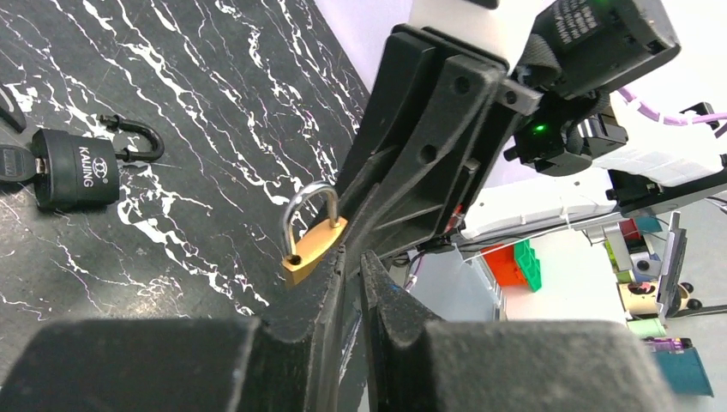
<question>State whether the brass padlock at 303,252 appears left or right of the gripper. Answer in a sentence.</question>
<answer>To reach the brass padlock at 303,252, the hand has to go left.</answer>
